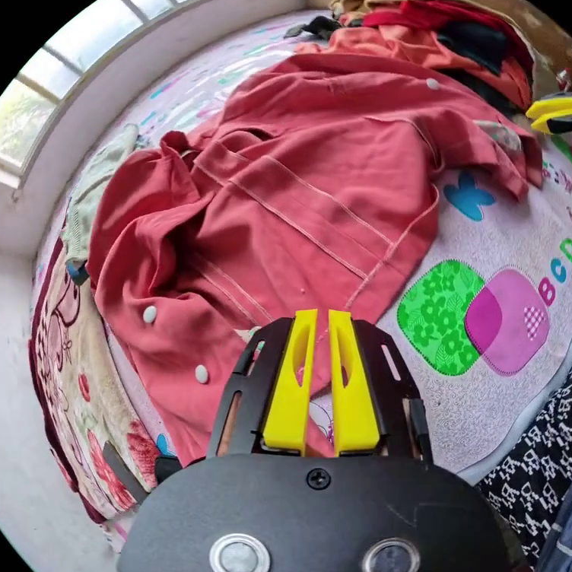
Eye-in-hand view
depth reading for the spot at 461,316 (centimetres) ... 18
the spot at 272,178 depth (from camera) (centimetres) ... 29
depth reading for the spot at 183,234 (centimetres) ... 32
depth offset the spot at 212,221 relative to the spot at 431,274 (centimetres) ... 9
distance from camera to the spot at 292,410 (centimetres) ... 7
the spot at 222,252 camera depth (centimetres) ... 30
